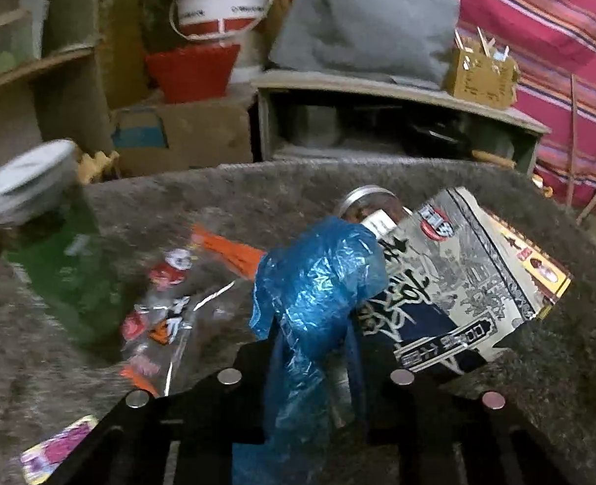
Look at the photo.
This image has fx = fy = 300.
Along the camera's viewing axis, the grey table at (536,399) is 12.8 centimetres out.
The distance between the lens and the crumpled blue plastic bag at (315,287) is 11.6 centimetres.
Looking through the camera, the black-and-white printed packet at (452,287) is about 12.7 centimetres away.
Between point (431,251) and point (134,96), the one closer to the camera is point (431,251).
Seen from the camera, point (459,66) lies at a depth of 56.6 centimetres.
